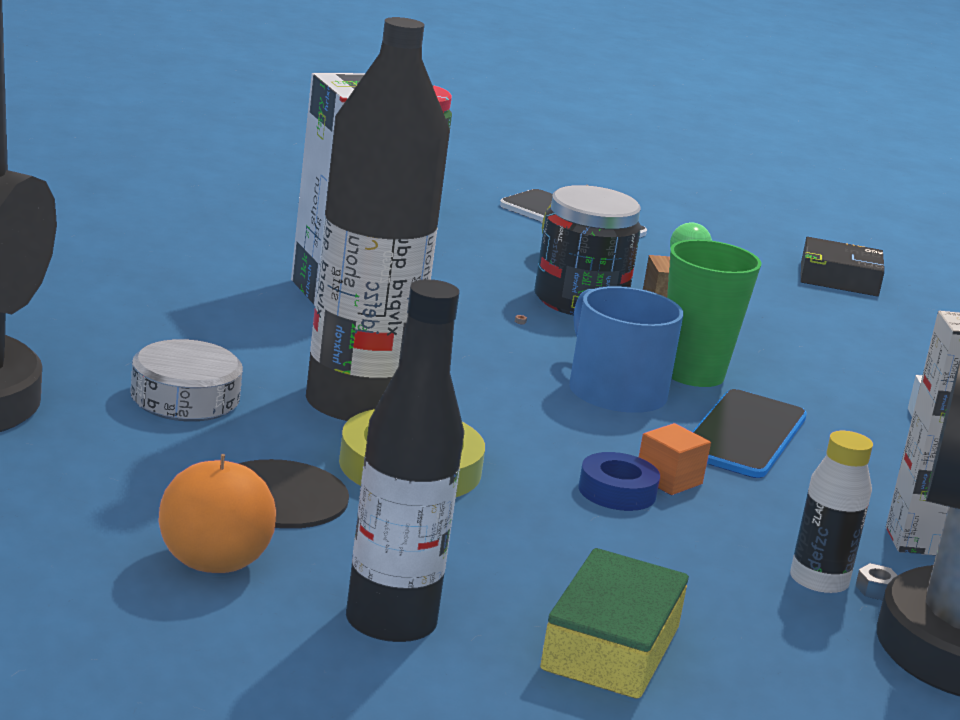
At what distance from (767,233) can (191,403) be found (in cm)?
83.3

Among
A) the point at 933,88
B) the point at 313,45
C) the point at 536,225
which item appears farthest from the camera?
the point at 933,88

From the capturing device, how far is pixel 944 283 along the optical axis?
200.9 cm

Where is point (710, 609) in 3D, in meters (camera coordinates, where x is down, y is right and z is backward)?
(0.171, 0.158, -1.316)

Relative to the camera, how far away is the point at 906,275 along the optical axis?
2.02 meters

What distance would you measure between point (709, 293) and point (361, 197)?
0.34 metres

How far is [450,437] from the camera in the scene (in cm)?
117.9

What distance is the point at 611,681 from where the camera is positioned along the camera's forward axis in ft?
3.94

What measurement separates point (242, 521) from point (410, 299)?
0.644 feet

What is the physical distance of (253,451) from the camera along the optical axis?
56.83 inches

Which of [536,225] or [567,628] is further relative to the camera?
[536,225]

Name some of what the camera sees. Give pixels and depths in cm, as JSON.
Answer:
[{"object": "cube", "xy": [676, 457], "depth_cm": 145.6}, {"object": "bottle", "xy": [834, 515], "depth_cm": 133.6}]

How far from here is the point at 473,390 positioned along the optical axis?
160.0 centimetres

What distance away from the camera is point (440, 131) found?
144.4cm

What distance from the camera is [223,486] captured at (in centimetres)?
124.2

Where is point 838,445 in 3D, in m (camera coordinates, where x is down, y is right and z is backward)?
(0.059, 0.247, -1.327)

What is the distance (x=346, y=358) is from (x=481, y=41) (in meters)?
1.29

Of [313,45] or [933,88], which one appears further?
[933,88]
